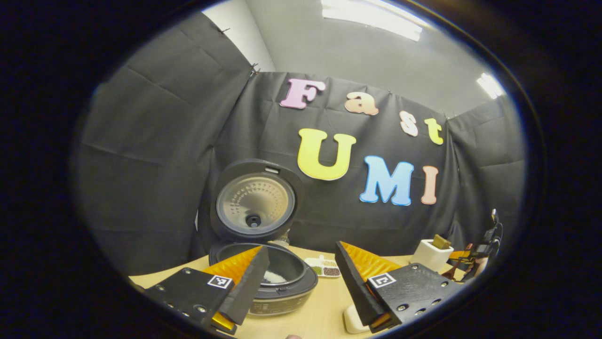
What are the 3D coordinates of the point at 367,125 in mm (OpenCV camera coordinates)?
(450, -363, 906)

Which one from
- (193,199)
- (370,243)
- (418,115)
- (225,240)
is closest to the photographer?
(225,240)

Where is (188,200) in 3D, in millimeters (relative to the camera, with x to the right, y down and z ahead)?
(-610, 173, 630)

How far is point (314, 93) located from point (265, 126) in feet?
1.56

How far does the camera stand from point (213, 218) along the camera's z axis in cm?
31.2

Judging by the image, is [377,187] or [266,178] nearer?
[266,178]

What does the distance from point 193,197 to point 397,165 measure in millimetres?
1264

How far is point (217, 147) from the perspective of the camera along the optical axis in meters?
0.84

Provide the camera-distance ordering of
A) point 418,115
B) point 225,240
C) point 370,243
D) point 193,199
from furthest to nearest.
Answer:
point 418,115, point 370,243, point 193,199, point 225,240

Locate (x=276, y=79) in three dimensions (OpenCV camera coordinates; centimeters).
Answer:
(-20.5, -88.3, 101.9)

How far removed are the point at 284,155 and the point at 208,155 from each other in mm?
478

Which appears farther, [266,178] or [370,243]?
[370,243]

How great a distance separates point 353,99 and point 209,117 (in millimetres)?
1010

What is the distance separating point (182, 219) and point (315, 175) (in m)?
0.80

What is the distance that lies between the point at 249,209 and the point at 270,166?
0.15 meters

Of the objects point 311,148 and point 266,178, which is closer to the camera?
point 266,178

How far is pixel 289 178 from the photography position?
0.38 m

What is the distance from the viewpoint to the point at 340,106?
95.6cm

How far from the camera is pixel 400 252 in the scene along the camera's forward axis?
744mm

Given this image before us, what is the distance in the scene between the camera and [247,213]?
380 mm

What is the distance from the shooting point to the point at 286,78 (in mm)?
1030

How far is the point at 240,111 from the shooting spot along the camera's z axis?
921mm

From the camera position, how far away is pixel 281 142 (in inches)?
35.35
